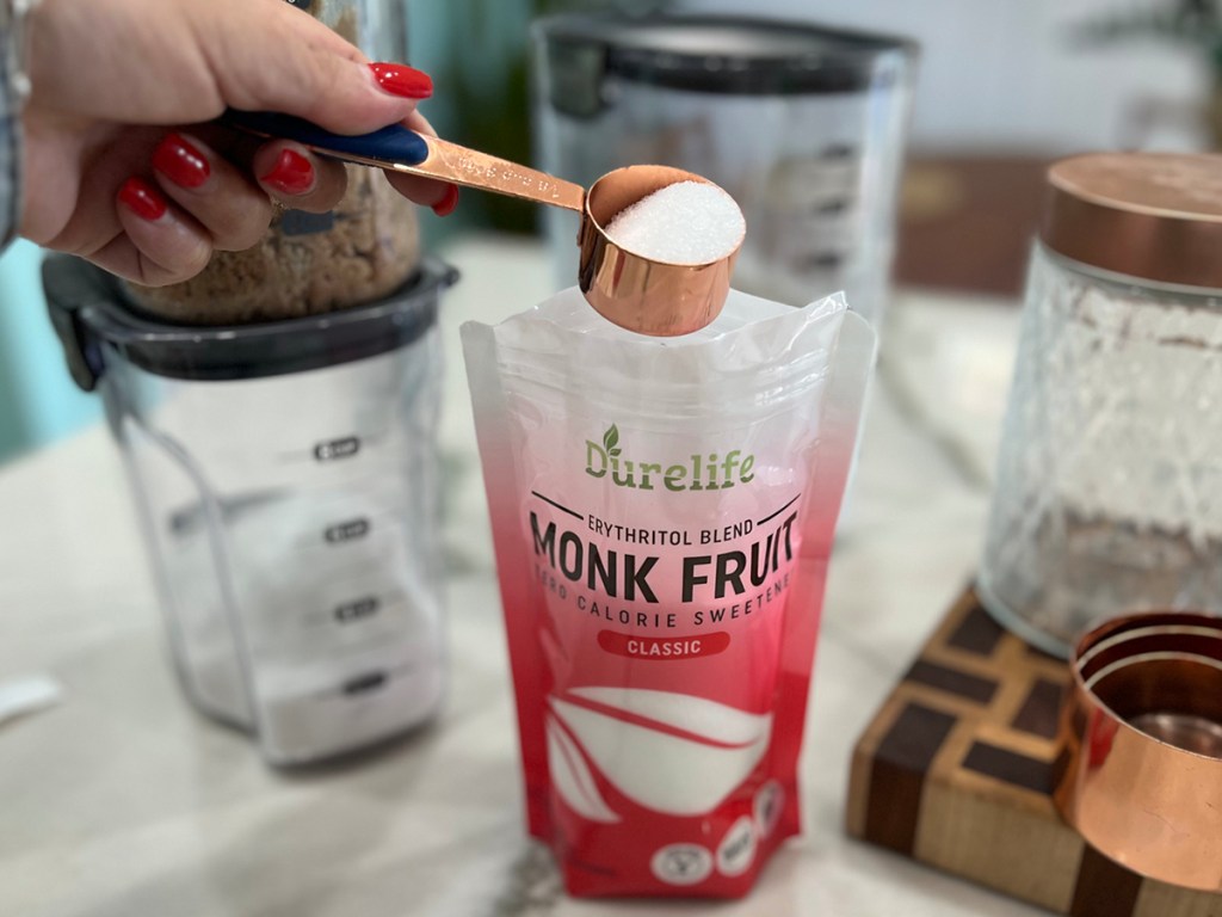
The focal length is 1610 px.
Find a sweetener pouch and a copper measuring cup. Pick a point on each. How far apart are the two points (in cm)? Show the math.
Sweetener pouch: at (662, 573), depth ~ 55.5 cm
Copper measuring cup: at (609, 196), depth ~ 55.8 cm
Gap across the image ~ 13.2 cm
Depth gap = 55.8 - 55.5 = 0.3 cm
Straight-line distance = sqrt(gap across the image**2 + depth gap**2) = sqrt(13.2**2 + 0.3**2) = 13.2 cm
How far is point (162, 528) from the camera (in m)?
0.723
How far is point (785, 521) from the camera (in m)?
0.568
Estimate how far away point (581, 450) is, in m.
0.550
